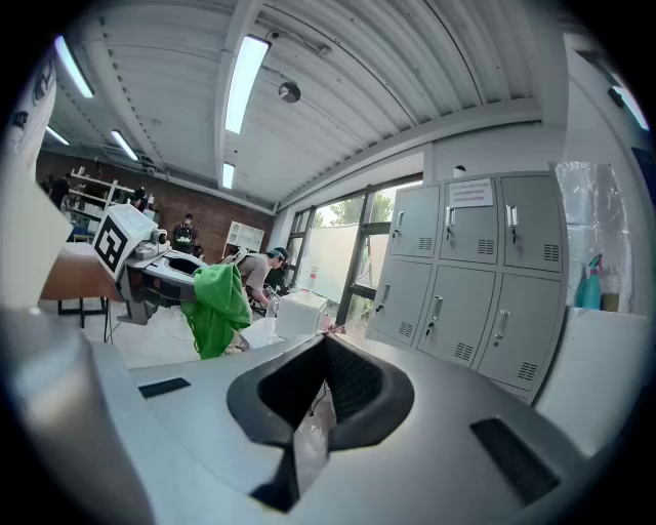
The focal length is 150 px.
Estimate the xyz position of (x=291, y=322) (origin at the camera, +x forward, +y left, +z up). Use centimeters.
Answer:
(94.1, 23.5, -40.4)

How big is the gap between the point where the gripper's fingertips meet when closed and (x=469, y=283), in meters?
0.76

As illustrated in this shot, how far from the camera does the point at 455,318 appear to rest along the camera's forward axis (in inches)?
21.72

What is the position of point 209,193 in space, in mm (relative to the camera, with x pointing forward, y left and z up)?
(3393, 3191, 1782)

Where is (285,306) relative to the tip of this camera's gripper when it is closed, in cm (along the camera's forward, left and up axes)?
(84.5, 26.7, -24.5)

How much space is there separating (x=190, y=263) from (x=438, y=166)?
1.78 metres

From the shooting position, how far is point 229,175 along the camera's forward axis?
8.185ft

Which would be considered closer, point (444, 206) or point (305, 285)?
point (444, 206)

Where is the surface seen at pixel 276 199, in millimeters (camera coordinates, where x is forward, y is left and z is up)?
(4160, 1490, 1720)

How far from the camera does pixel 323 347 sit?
9.9cm

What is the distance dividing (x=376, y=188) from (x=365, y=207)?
0.34 metres

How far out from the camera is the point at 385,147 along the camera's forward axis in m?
1.53

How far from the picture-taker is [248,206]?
398.2 centimetres

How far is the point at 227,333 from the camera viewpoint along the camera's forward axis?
7.73 inches

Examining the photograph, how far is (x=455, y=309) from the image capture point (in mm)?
562

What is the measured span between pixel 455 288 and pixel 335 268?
1.97 meters

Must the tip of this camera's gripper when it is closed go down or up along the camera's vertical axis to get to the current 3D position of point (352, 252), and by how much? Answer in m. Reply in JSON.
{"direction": "up", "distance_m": 0.147}

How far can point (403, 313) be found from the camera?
2.485ft

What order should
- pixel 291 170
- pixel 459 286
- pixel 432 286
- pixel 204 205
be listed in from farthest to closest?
pixel 204 205, pixel 291 170, pixel 432 286, pixel 459 286

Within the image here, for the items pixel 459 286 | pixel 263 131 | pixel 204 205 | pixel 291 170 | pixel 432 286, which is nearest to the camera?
pixel 459 286

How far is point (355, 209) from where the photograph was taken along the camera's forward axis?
7.947 feet

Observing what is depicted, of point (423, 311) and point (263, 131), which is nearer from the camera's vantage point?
point (423, 311)

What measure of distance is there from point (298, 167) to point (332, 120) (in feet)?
4.09

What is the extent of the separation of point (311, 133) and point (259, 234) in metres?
3.23

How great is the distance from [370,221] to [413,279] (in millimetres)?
1510

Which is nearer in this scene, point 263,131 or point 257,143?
point 263,131

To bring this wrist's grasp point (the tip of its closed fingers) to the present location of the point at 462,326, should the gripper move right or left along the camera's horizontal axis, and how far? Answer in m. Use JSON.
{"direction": "right", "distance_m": 0.590}
